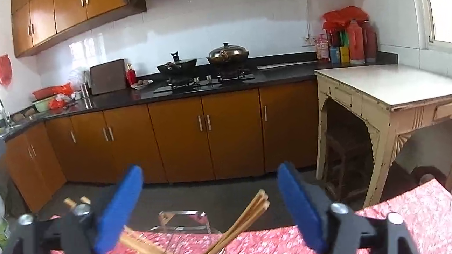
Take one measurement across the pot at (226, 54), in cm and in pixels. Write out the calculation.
Real size ~ 28.6 cm
Opposite edges: (208, 55), (248, 51)
Size in the image = sqrt((248 - 208)**2 + (55 - 51)**2) = 40 px
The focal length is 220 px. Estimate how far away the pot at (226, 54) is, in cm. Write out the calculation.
Distance = focal length * real size / size in the image = 220 * 28.6 / 40 = 157.3 cm
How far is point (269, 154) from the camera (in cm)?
146.1
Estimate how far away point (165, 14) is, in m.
1.736
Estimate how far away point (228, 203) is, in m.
1.352
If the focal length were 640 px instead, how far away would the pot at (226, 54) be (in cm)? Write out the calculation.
Distance = focal length * real size / size in the image = 640 * 28.6 / 40 = 457.6 cm
